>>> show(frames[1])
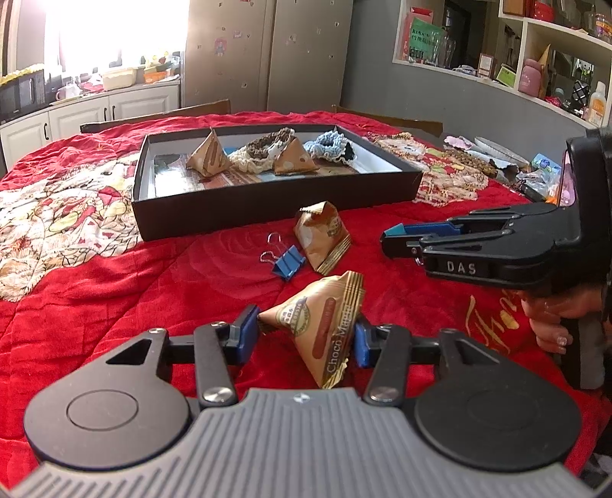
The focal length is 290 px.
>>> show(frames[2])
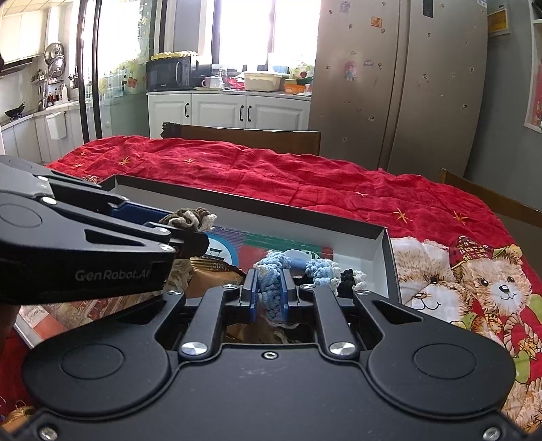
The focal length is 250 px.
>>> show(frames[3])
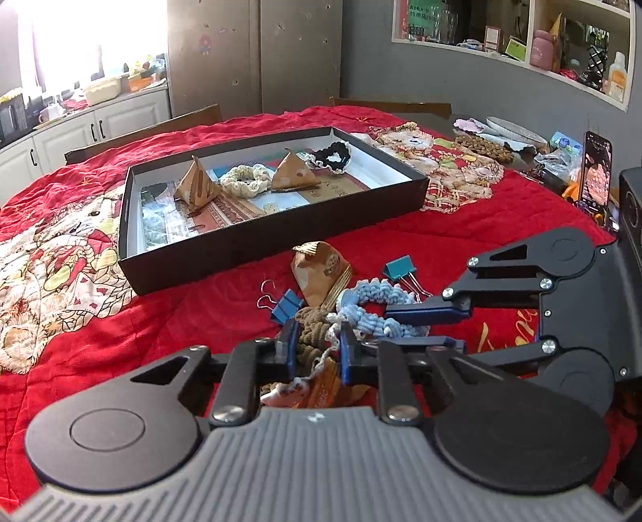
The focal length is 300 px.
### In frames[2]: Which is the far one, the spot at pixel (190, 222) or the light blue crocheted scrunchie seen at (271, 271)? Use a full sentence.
Depth comparison of the spot at pixel (190, 222) and the light blue crocheted scrunchie seen at (271, 271): the farther is the spot at pixel (190, 222).

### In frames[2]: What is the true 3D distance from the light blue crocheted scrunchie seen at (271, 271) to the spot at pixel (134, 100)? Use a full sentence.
The actual distance between the light blue crocheted scrunchie seen at (271, 271) and the spot at pixel (134, 100) is close to 227.4 centimeters.

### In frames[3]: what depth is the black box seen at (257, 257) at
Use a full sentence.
Seen from the camera, the black box seen at (257, 257) lies at a depth of 25.8 centimeters.

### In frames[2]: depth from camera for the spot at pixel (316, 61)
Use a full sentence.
The z-distance from the camera to the spot at pixel (316, 61) is 104.6 centimeters.

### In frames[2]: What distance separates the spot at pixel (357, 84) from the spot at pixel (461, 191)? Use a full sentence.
The distance of the spot at pixel (357, 84) from the spot at pixel (461, 191) is about 87.0 centimeters.

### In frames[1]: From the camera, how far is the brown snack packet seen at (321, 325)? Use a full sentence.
The depth of the brown snack packet seen at (321, 325) is 12.8 centimeters.

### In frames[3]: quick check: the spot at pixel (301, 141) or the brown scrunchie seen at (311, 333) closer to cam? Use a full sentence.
Of the spot at pixel (301, 141) and the brown scrunchie seen at (311, 333), the lower depth value goes to the brown scrunchie seen at (311, 333).

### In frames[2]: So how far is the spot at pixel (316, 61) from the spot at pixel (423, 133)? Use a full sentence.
A string stretched from the spot at pixel (316, 61) to the spot at pixel (423, 133) would measure 63.7 centimeters.

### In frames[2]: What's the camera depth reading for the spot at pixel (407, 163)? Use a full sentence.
The z-distance from the camera to the spot at pixel (407, 163) is 114.1 centimeters.

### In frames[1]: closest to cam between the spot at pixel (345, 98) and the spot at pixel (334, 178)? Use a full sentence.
Looking at the spot at pixel (345, 98) and the spot at pixel (334, 178), the camera sits closer to the spot at pixel (334, 178).

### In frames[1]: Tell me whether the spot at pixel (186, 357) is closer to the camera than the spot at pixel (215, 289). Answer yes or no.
yes

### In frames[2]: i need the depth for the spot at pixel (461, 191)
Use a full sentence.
In camera coordinates, the spot at pixel (461, 191) has a depth of 39.5 centimeters.

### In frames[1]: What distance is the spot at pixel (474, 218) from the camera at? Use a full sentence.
Relative to the camera, the spot at pixel (474, 218) sits at a depth of 20.9 centimeters.

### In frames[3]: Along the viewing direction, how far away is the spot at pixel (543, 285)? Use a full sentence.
By my estimate, the spot at pixel (543, 285) is 13.3 centimeters from the camera.

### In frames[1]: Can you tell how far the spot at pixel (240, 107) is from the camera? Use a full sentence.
The spot at pixel (240, 107) is at a depth of 135.4 centimeters.

